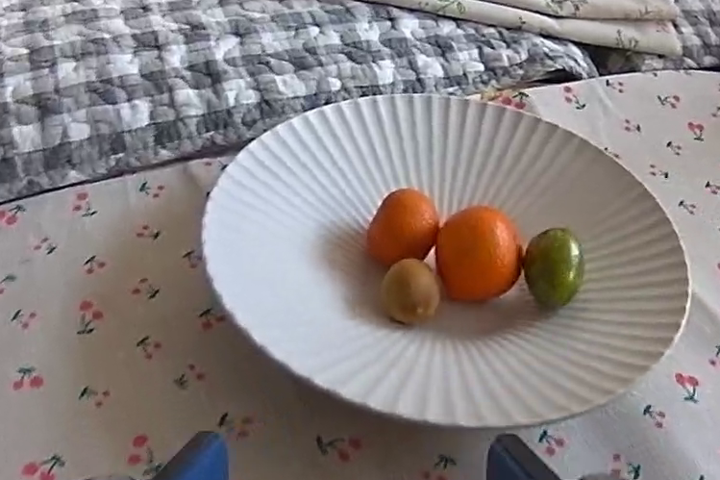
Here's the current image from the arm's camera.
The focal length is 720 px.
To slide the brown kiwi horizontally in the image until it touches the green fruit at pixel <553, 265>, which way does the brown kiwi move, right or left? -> right
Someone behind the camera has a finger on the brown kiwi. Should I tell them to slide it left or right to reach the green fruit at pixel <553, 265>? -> right
